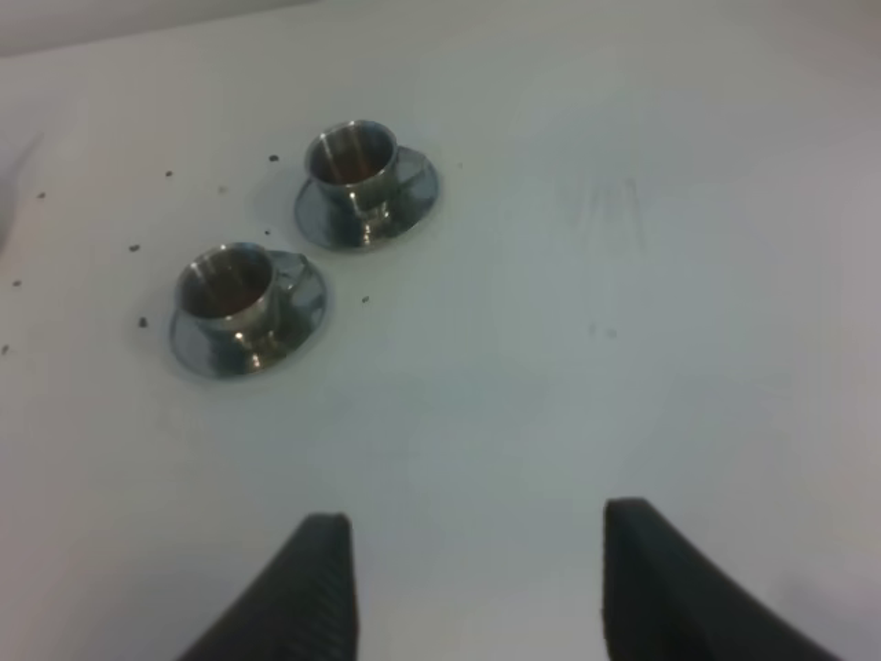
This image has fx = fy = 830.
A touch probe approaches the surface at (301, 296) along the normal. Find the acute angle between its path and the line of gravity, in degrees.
42

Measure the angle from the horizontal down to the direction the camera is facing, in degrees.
49

